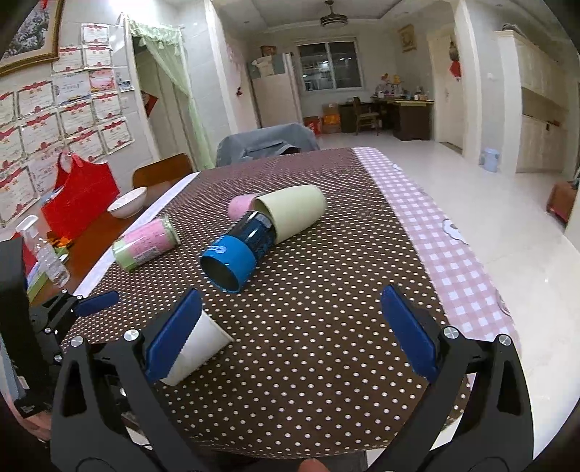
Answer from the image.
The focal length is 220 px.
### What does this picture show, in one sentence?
It shows a robotic gripper above a cloth-covered table with several cup-like objects lying on it, inside a bright home-like room.

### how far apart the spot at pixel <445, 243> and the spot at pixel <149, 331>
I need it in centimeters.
35.4

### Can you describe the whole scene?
A black gripper with blue-tipped fingers reaches over a long table covered with a dark brown, white-dotted cloth that has a light checkered border. Several cylindrical items, including a blue one, a pale green one and pink-and-green ones, lie on the cloth. Behind the table is a bright room with a pale floor, a light green curtain, a window and a desk at the back.

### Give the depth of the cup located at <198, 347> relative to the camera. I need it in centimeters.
16.9

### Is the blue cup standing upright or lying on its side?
Lying on its side

